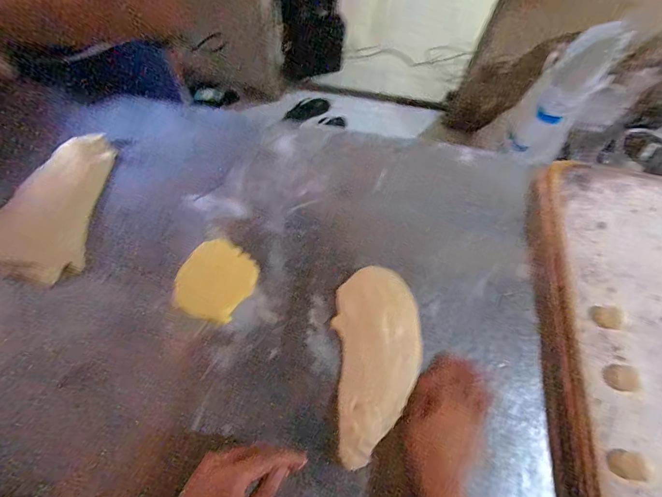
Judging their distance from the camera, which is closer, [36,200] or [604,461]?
[604,461]

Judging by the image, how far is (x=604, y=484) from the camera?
0.41 m

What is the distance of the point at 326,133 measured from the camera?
684 millimetres

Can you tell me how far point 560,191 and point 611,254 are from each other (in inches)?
5.07

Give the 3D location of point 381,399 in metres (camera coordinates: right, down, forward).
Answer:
(0.066, 0.197, 0.463)

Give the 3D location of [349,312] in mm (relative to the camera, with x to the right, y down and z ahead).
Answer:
(27, 94, 521)

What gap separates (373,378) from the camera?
47.8cm

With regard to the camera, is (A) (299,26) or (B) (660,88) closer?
(B) (660,88)

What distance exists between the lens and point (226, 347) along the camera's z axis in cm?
49.5

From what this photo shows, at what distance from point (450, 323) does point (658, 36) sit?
67.22 inches

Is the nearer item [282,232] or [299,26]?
[282,232]

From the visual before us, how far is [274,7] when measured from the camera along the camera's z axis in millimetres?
1779

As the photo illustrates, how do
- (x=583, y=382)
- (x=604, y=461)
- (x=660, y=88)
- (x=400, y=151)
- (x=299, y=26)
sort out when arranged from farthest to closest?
(x=299, y=26) > (x=660, y=88) > (x=400, y=151) > (x=583, y=382) > (x=604, y=461)

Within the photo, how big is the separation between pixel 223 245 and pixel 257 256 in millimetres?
56

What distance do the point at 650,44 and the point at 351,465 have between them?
193.6cm

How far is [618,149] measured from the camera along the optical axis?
5.112 ft

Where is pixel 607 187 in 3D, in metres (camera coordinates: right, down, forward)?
(0.478, -0.106, 0.614)

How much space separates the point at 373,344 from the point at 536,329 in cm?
25.2

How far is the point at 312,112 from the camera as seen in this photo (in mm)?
1891

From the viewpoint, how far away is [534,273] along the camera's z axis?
572mm

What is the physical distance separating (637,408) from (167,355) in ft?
1.99

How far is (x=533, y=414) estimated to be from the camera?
0.48m

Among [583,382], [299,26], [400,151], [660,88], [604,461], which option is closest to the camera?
[604,461]
